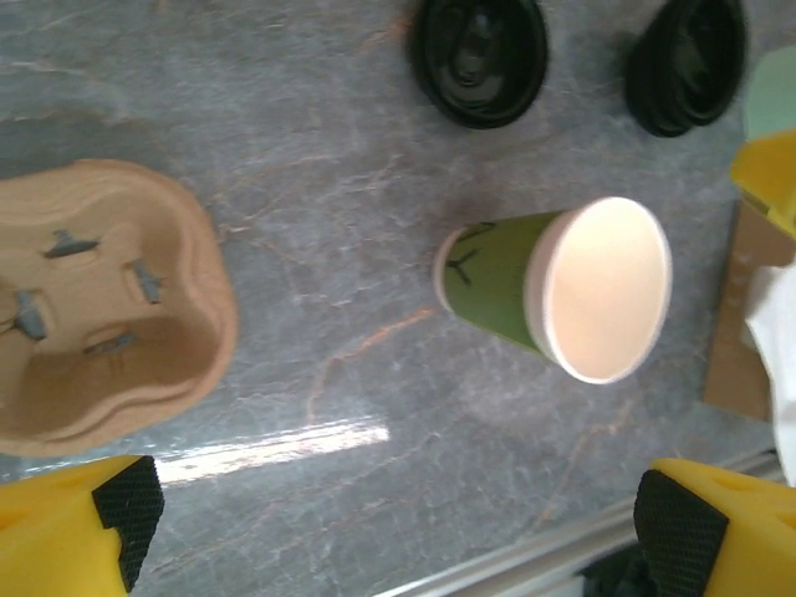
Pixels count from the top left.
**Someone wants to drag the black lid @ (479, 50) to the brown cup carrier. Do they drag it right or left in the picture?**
Left

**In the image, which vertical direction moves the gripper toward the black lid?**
Up

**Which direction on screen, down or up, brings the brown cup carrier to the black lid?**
Up

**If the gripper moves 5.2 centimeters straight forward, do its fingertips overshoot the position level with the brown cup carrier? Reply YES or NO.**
NO

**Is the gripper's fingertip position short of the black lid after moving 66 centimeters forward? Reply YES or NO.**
NO

